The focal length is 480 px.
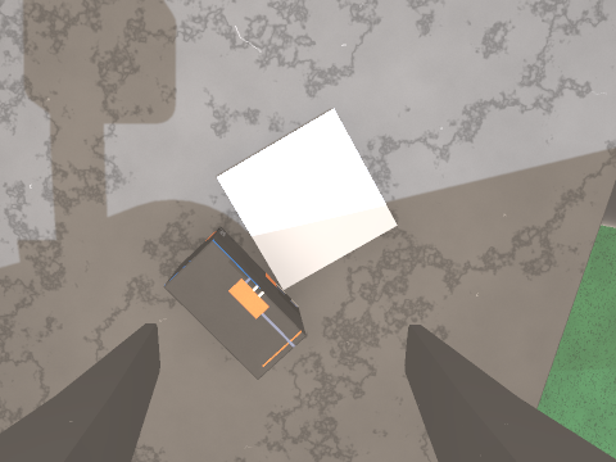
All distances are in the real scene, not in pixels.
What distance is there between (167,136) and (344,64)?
0.114m

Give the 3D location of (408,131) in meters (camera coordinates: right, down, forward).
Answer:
(0.061, -0.060, 0.299)

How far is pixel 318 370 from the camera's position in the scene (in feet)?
1.035

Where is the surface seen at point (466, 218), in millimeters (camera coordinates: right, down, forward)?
(98, -8, 311)

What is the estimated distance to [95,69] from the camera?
275 mm

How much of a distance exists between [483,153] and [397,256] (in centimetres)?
8.1

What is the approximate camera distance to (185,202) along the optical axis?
29.2 centimetres

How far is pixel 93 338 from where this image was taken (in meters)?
0.298

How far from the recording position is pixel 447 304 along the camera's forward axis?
0.318 m

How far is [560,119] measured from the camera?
0.308 metres

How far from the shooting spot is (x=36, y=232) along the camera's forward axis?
0.285 metres

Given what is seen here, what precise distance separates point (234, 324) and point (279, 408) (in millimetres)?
98

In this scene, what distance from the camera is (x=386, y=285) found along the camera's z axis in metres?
0.312

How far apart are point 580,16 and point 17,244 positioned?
0.365 meters
